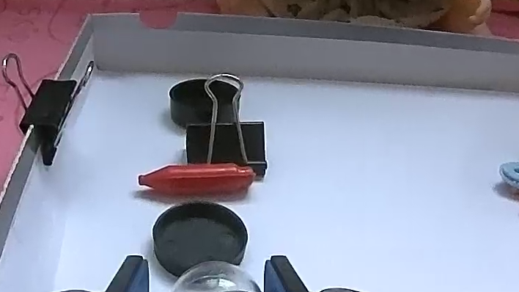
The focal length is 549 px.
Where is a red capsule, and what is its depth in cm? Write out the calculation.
Pixel: (199, 181)
Edge pixels: (138, 181), (254, 179)
Size in pixels = √((254 − 138)² + (181 − 179)²) = 116 px
Physical size ≈ 4.6 cm
Distance from the camera = focal length × physical size ÷ size in pixels = 549 × 4.6 ÷ 116 = 21.8 cm
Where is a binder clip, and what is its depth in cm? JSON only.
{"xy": [228, 141], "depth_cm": 23.2}
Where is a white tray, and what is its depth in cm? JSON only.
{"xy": [329, 41], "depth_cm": 29.2}
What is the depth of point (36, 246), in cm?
18.2
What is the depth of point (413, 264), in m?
0.20
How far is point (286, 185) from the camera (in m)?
0.23
